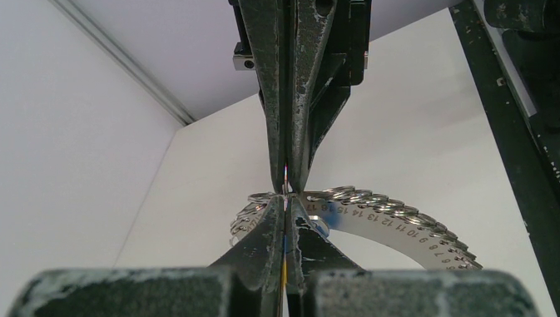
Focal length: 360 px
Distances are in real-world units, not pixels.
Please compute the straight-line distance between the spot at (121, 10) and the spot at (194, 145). 33.4 cm
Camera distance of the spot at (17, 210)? 60.9 cm
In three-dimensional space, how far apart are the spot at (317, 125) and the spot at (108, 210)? 68.4 cm
